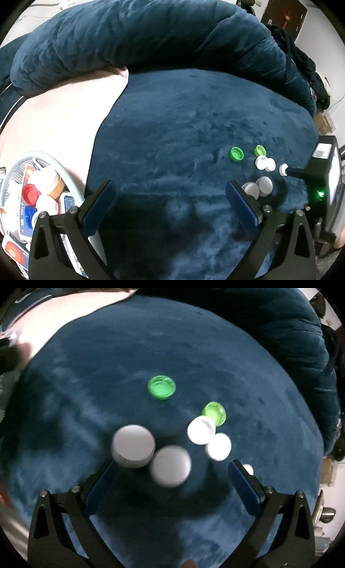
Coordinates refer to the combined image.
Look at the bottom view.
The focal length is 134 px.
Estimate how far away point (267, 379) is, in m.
0.257
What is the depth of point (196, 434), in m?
0.156
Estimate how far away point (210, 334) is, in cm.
24.8
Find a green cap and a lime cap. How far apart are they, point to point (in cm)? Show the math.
Green cap: at (162, 388), depth: about 16.1 cm
Lime cap: at (214, 413), depth: about 16.8 cm
Gap across the image: about 7.5 cm
Depth gap = 16.8 - 16.1 = 0.7 cm
Total distance = sqrt(gap across the image^2 + depth gap^2) = sqrt(7.5^2 + 0.7^2) = 7.5 cm
